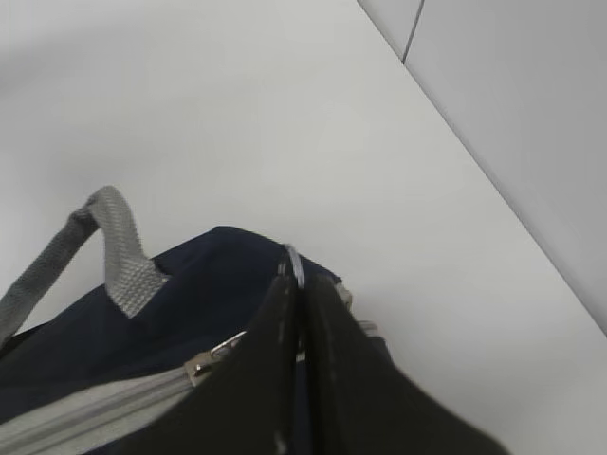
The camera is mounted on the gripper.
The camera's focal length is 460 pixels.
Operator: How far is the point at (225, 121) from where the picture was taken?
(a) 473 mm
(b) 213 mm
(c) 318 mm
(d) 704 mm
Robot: (a) 473 mm
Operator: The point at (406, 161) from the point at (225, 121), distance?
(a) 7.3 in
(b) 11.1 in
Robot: (a) 7.3 in
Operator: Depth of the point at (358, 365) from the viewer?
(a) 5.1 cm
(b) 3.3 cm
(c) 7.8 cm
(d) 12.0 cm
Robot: (c) 7.8 cm
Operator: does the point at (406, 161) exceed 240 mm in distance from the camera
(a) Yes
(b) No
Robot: (a) Yes
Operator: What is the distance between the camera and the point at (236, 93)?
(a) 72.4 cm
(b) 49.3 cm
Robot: (b) 49.3 cm
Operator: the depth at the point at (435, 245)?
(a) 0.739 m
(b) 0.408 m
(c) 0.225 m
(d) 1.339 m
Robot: (b) 0.408 m
